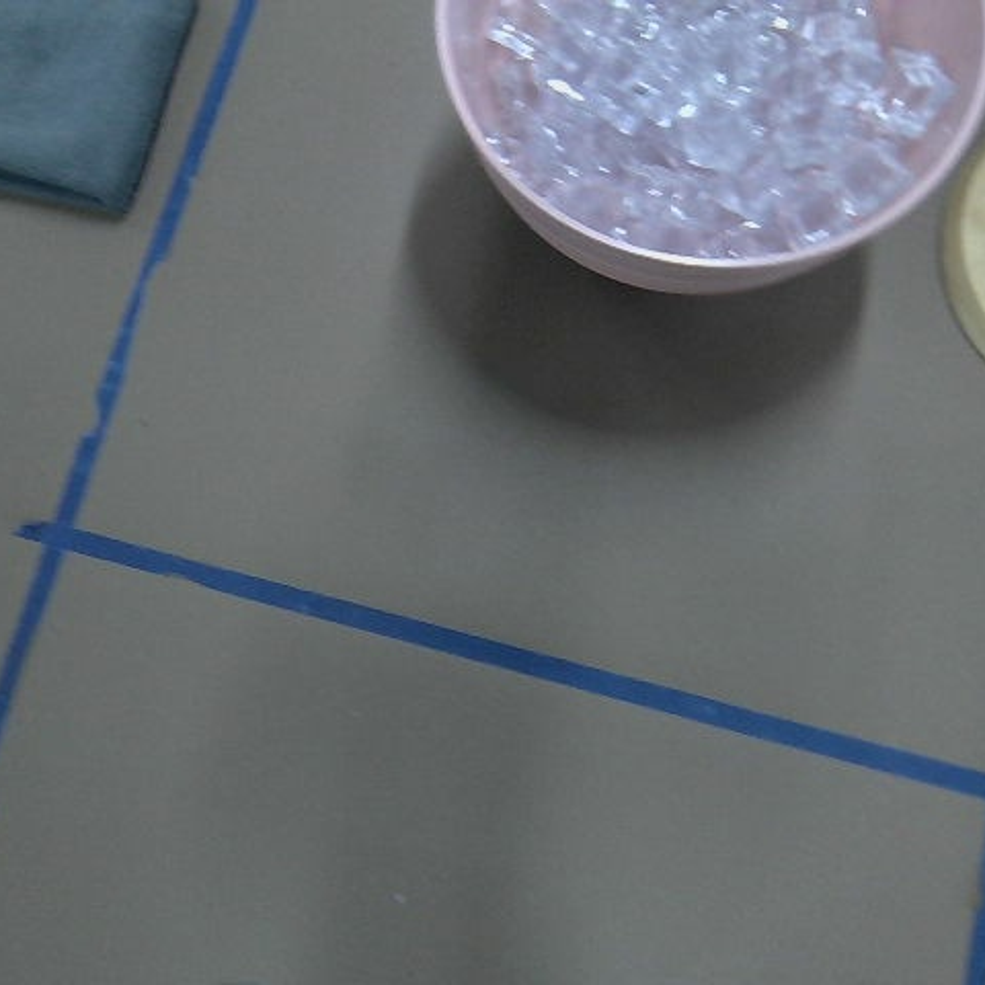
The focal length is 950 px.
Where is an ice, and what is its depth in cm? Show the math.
Location: (694, 128)
Edges: (495, 128), (928, 128)
Size in pixels = 928 - 495 = 433 px
Physical size ≈ 16.3 cm
Distance from the camera = focal length * physical size / size in pixels = 950 * 16.3 / 433 = 35.8 cm
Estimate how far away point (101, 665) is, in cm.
39.6
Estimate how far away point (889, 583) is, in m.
0.39
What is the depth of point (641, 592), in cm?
39.4
